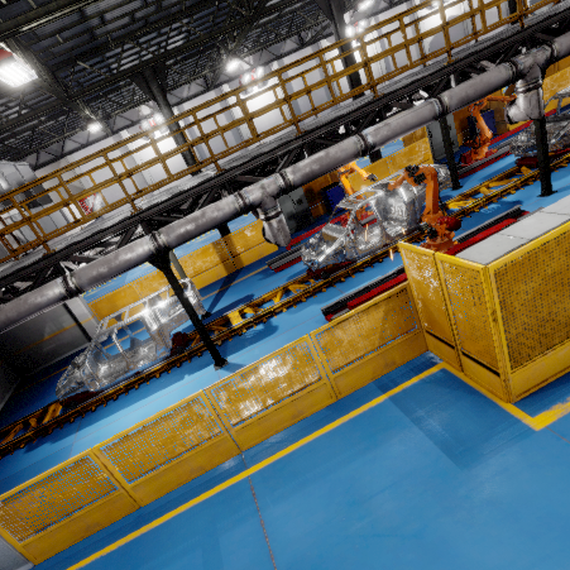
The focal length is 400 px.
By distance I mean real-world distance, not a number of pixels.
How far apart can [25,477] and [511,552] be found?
1017cm

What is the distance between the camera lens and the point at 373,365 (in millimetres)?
7366

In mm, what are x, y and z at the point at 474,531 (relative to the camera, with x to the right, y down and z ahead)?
(2165, 2823, 4335)

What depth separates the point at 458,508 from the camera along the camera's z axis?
4.64 metres

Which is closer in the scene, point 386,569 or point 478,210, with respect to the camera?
point 386,569

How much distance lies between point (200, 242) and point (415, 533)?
23.8 meters

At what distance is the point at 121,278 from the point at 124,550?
73.0ft

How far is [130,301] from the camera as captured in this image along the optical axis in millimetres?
16632

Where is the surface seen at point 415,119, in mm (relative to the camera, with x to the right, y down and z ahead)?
(2899, -3620, 9521)

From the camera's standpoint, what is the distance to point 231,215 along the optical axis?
892 centimetres

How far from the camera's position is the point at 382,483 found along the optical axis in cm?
536

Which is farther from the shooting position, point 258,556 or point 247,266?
point 247,266

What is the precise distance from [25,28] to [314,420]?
9412mm

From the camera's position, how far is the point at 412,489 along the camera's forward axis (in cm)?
510

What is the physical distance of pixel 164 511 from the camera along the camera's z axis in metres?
6.44

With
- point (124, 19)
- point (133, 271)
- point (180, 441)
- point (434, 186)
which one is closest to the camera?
point (180, 441)

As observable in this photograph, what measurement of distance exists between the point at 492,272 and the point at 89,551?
296 inches

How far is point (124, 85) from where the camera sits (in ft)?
73.7

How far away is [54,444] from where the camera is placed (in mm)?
10041

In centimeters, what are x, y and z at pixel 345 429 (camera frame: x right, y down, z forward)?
(102, 245, 657)

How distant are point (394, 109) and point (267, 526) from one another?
12.1 m

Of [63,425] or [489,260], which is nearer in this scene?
[489,260]

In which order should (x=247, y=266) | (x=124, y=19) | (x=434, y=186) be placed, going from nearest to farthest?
(x=434, y=186) → (x=124, y=19) → (x=247, y=266)
